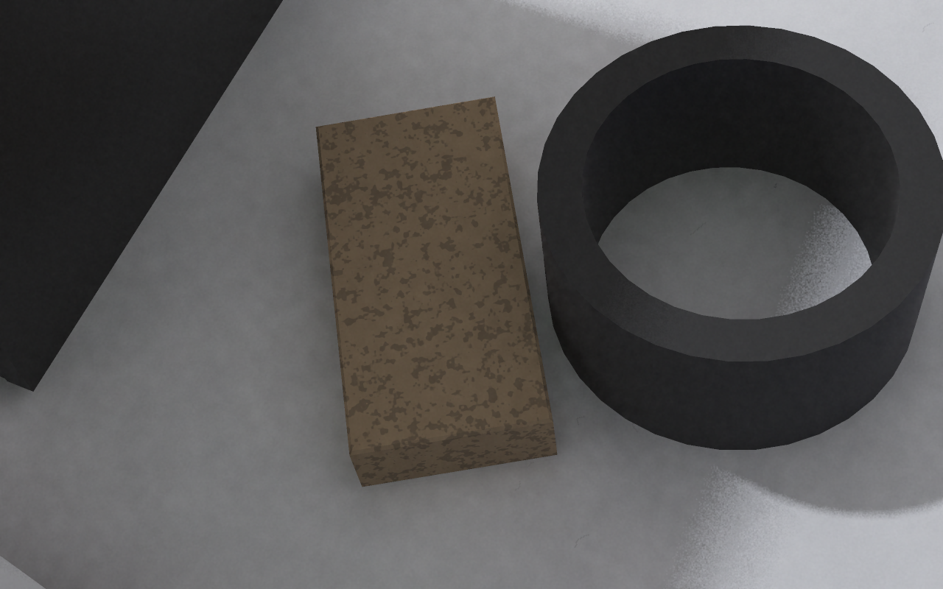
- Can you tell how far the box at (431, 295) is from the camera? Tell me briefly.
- Roughly 0.403 m from the viewpoint.
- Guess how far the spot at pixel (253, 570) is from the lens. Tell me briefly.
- 0.392 m.
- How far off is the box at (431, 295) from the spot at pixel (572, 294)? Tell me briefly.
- Around 0.045 m.
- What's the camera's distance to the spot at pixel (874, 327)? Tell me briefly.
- Maybe 0.357 m.
